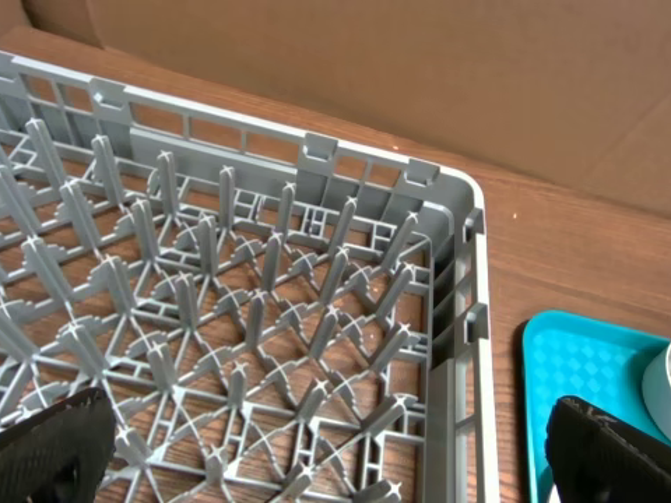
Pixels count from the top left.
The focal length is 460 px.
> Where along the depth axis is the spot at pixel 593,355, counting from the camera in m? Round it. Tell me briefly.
Looks like 0.45m.
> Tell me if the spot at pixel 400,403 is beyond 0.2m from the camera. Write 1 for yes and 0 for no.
1
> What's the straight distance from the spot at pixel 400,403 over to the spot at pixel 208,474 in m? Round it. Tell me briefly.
About 0.14m.
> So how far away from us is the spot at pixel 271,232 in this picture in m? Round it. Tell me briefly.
Somewhere near 0.44m.
